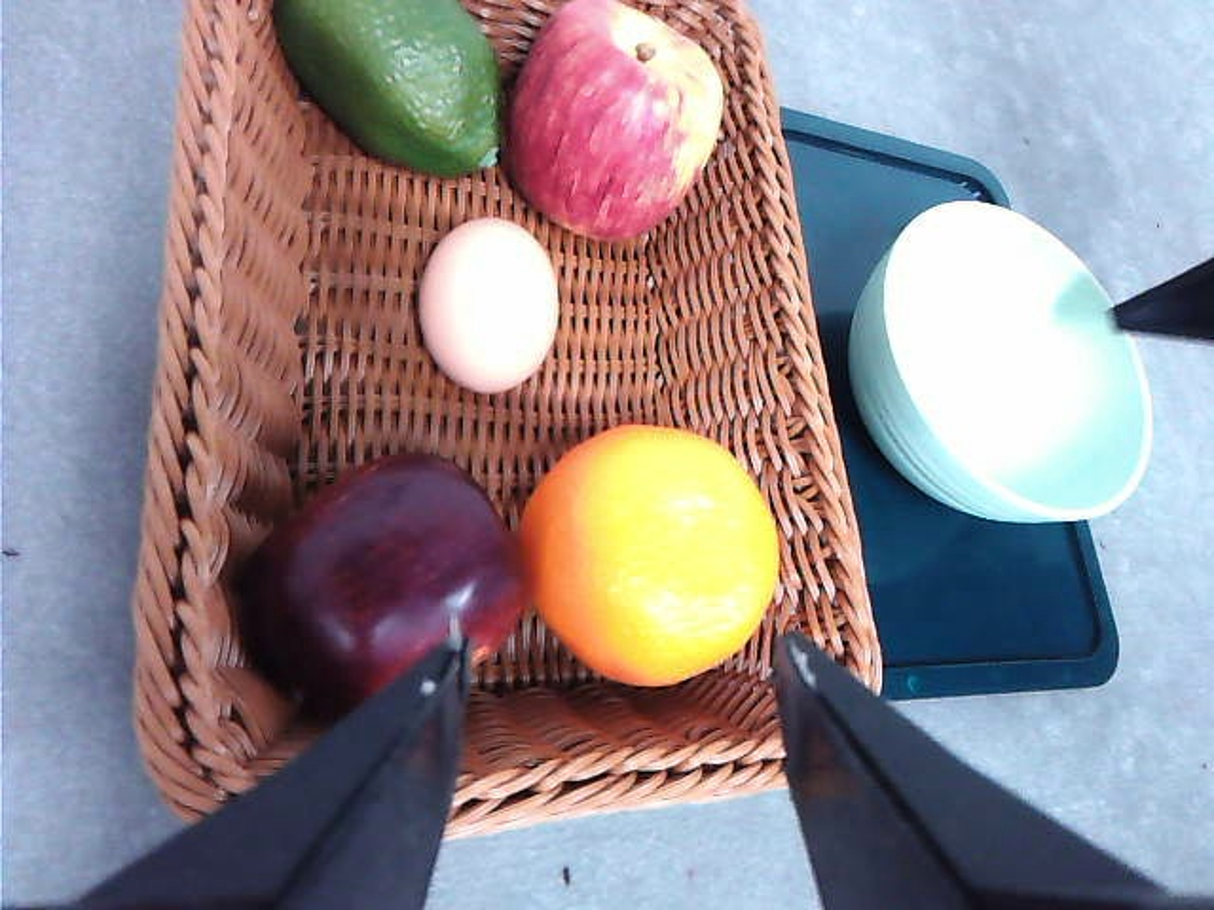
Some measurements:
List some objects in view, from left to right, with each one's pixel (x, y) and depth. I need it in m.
brown wicker basket: [291, 355]; 0.263 m
red apple: [349, 592]; 0.200 m
green avocado: [414, 84]; 0.271 m
egg: [488, 292]; 0.266 m
red apple: [617, 112]; 0.274 m
orange fruit: [649, 552]; 0.234 m
dark teal tray: [962, 603]; 0.369 m
light green bowl: [991, 368]; 0.405 m

